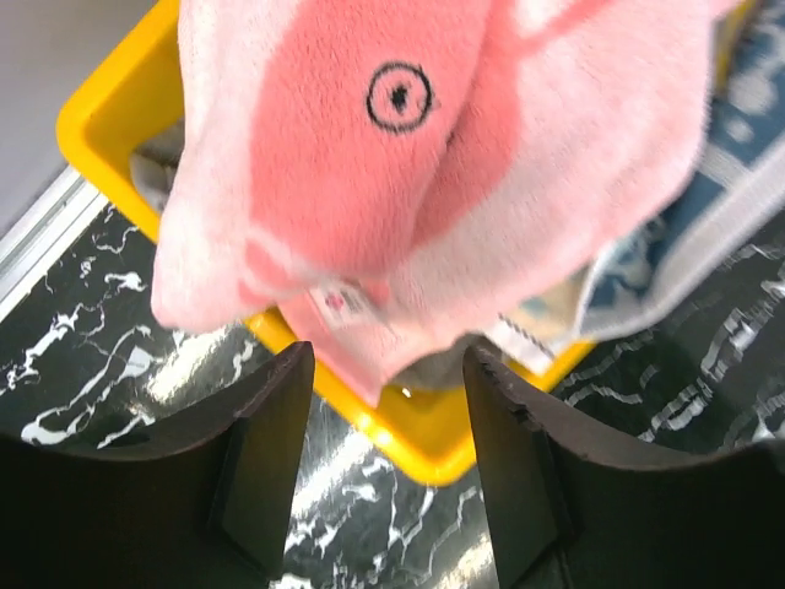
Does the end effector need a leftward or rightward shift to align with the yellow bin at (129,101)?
Left
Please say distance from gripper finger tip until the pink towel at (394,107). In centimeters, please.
7.9 cm
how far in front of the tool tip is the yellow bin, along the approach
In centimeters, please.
12.2 cm
